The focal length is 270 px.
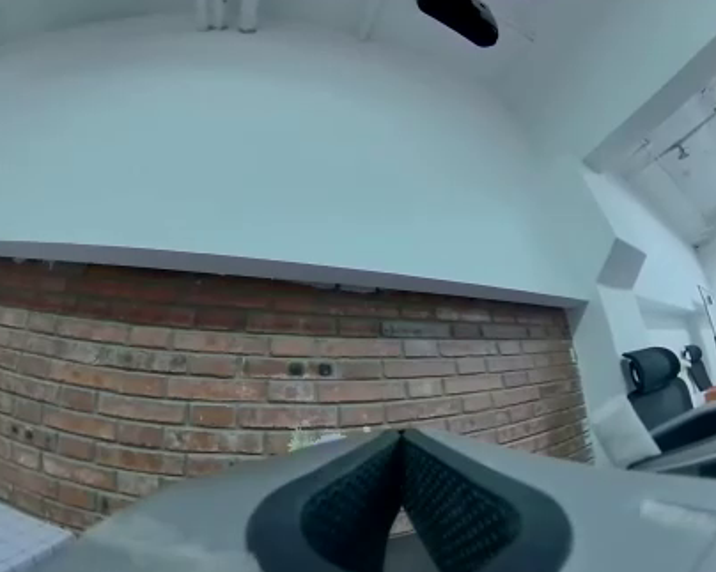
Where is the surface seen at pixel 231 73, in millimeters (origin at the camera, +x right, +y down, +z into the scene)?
(-527, -849, 879)

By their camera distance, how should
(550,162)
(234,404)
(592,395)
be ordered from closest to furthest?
(234,404) → (592,395) → (550,162)

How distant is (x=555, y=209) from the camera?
3.601 feet

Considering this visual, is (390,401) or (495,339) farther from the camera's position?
(495,339)

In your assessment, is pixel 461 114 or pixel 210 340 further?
pixel 461 114

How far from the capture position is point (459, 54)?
55.82 inches

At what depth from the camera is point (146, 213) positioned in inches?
22.60

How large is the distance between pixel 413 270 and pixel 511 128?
1.411 m

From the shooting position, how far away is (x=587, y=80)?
2.991ft

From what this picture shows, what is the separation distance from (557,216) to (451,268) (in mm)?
832

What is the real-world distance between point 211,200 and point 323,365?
50.9 cm

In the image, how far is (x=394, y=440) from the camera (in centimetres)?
9.2

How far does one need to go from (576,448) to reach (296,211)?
1.312 metres

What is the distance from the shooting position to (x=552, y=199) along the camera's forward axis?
1.119 meters

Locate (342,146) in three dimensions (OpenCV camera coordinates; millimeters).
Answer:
(-57, -469, 843)

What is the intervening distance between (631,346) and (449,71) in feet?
6.510

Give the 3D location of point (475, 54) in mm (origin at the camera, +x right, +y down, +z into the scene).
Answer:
(763, -1623, 1400)

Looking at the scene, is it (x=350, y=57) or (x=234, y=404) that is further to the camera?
(x=350, y=57)

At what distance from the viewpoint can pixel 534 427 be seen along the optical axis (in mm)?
737

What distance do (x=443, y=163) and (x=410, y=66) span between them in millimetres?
928

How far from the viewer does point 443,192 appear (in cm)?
88.7

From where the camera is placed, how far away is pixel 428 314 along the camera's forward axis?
2.675 feet

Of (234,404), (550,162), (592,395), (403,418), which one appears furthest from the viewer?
(550,162)
